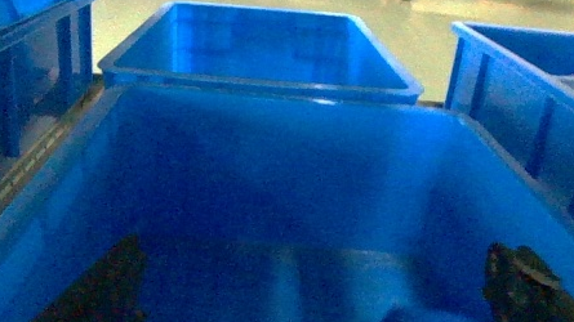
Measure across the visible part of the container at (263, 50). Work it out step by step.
Actual span ≈ 32.0 cm
Endpoints: (121, 42), (394, 59)
Apparent span = √((394 − 121)² + (59 − 42)²) = 274 px
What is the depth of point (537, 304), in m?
0.082
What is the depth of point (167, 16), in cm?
80.7
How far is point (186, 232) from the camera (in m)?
0.519
